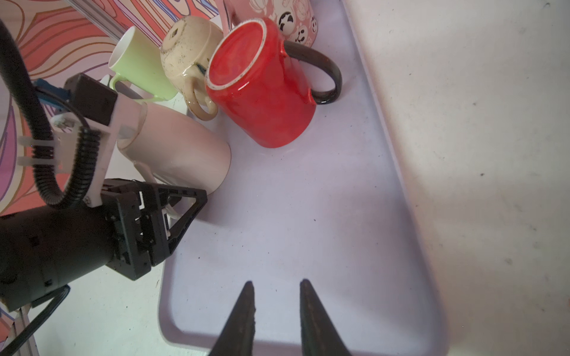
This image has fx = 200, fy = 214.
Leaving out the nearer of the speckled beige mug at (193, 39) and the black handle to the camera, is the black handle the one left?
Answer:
no
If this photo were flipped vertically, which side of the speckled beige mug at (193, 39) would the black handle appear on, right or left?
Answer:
right
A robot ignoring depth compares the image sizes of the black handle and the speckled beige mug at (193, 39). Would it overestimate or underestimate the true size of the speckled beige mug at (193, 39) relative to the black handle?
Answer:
underestimate
